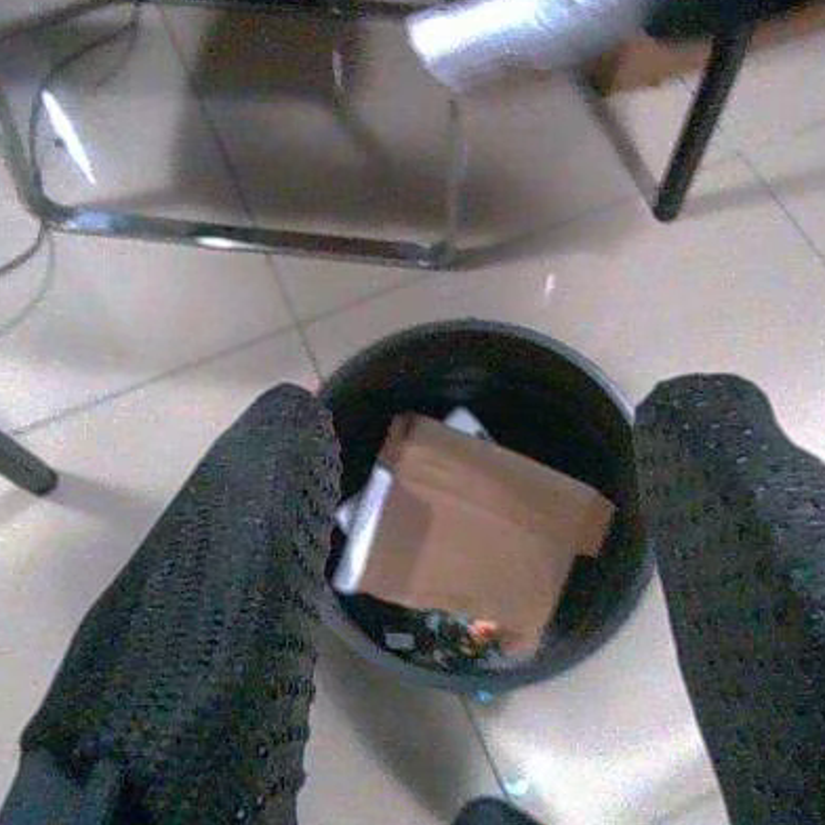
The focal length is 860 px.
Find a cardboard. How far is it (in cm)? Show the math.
Position in the image: (480, 533)
Endpoints: (446, 610), (511, 450)
Apparent span = √((511 - 446)² + (610 - 450)²) = 173 px
Physical span ≈ 13.5 cm
Distance = focal length · physical span / apparent span = 860 · 13.5 / 173 = 67.1 cm
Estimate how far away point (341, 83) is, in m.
1.03
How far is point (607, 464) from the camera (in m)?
0.63
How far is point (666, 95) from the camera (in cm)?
101.6
